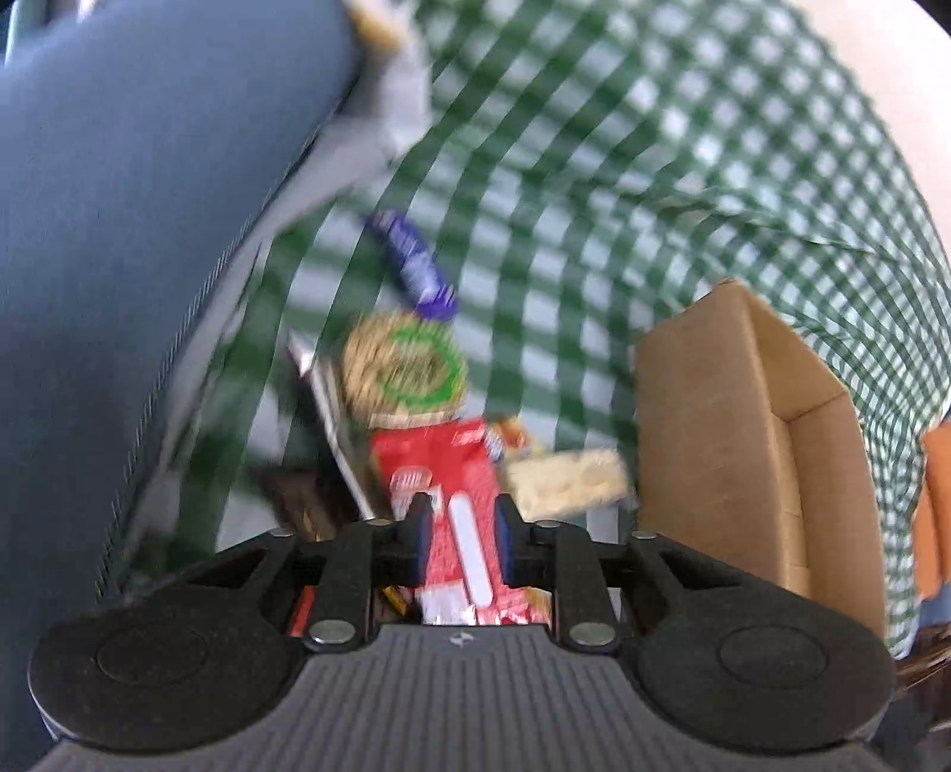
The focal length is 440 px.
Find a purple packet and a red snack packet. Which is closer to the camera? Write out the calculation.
Purple packet: at (416, 263), depth ≈ 29.6 cm
Red snack packet: at (457, 505), depth ≈ 22.8 cm
Comparison: 22.8 < 29.6
Answer: red snack packet
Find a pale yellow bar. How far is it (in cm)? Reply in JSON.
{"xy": [565, 484], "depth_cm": 27.8}
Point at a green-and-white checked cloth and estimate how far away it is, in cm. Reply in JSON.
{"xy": [624, 179], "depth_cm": 43.8}
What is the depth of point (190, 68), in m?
0.120
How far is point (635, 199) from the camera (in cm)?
46.4
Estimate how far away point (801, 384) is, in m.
0.398
